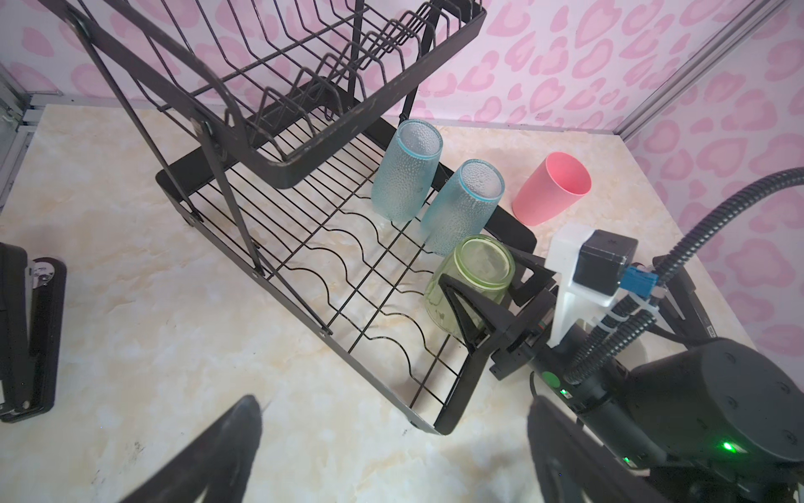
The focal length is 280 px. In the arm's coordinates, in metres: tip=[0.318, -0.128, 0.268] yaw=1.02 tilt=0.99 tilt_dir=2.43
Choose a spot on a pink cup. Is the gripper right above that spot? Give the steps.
Pink cup: pixel (537, 201)
Where the gripper would land: (335, 416)
Error right in the image ≈ 0.294 m
Error up in the image ≈ 0.280 m
Image right, in the arm's axes = (cos(yaw), sin(yaw)) = (cos(1.02), sin(1.02)) = (0.523, 0.852)
Image up, in the arm's axes = (-sin(yaw), cos(yaw)) = (-0.852, 0.523)
Move = error right × image right + error up × image up = 0.294 × (0.523, 0.852) + 0.280 × (-0.852, 0.523) = (-0.085, 0.397) m
Goal = tip + move = (0.318, -0.128) + (-0.085, 0.397) = (0.233, 0.269) m
Distance to move = √((-0.085)² + 0.397²) = 0.406 m
Lined up (within 0.02 m)? 0.406 ≥ 0.02, so no
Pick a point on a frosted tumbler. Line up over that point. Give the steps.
Frosted tumbler: pixel (406, 172)
Where the gripper would land: (335, 416)
Error right in the image ≈ 0.055 m
Error up in the image ≈ 0.239 m
Image right, in the arm's axes = (cos(yaw), sin(yaw)) = (cos(1.02), sin(1.02)) = (0.523, 0.852)
Image up, in the arm's axes = (-sin(yaw), cos(yaw)) = (-0.852, 0.523)
Move = error right × image right + error up × image up = 0.055 × (0.523, 0.852) + 0.239 × (-0.852, 0.523) = (-0.175, 0.172) m
Goal = tip + move = (0.318, -0.128) + (-0.175, 0.172) = (0.143, 0.044) m
Distance to move = √((-0.175)² + 0.172²) = 0.245 m
Already lined up (within 0.02 m)? 0.245 ≥ 0.02, so no
